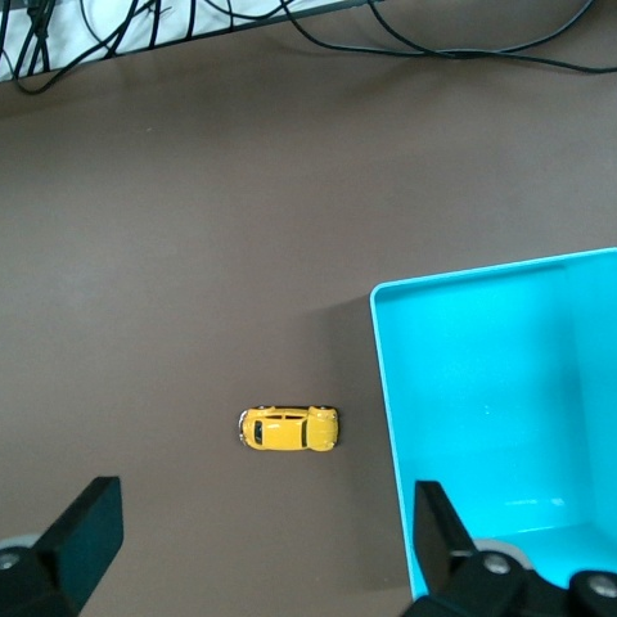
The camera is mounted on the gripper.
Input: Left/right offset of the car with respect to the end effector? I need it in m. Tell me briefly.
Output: I'd say 0.022m to the left.
